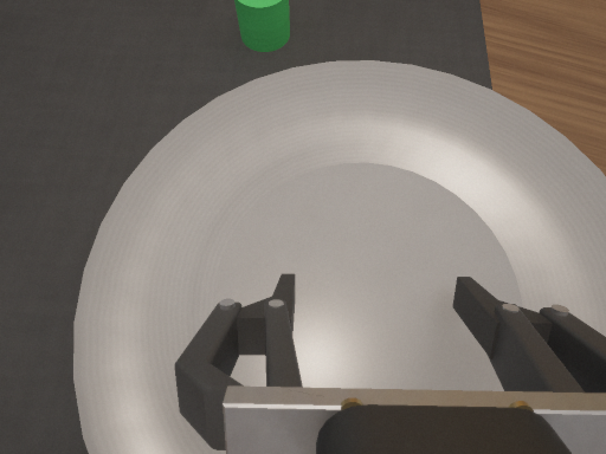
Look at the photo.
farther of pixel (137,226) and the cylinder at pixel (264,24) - the cylinder at pixel (264,24)
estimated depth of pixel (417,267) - 15.5 cm
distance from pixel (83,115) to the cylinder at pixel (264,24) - 10.2 cm
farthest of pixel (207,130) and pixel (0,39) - pixel (0,39)
